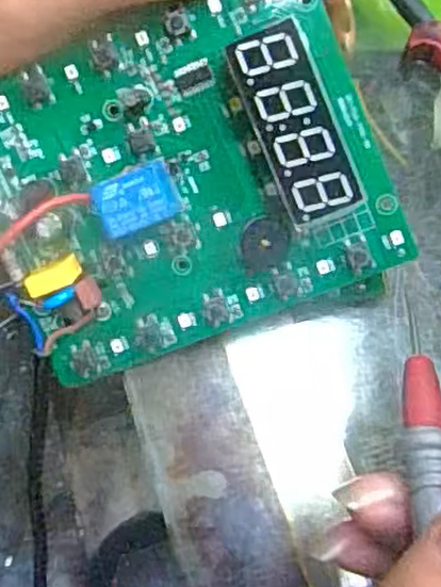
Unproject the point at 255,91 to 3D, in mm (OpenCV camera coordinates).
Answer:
(9, -52, 187)

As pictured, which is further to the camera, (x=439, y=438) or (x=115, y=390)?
(x=115, y=390)

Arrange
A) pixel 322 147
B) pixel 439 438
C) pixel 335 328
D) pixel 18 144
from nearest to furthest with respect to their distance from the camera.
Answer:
1. pixel 439 438
2. pixel 322 147
3. pixel 18 144
4. pixel 335 328

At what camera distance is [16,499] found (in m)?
0.343

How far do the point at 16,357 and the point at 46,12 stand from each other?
203mm

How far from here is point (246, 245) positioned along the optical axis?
21.2 cm

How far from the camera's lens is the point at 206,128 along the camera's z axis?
0.205 metres

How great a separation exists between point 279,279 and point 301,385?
28.3cm

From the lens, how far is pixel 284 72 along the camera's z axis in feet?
0.608

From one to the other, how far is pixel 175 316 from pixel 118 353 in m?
0.021

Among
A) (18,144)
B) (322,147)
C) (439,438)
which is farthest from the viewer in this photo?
(18,144)

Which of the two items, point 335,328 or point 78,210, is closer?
point 78,210

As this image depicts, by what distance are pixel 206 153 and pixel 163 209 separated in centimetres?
2.3

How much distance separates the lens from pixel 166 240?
0.703 ft

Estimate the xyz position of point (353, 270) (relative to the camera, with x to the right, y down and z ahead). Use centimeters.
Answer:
(3.8, -0.7, 21.0)

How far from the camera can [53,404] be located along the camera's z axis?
13.73 inches

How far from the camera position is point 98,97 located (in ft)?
0.673

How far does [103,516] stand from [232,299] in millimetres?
162

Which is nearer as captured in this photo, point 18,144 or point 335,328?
point 18,144

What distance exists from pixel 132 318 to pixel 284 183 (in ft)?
0.208

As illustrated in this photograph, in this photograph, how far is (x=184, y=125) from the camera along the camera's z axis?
0.673 ft

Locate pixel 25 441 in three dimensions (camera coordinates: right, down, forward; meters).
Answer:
(-0.090, 0.068, 0.348)

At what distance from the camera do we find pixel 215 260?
0.214 meters
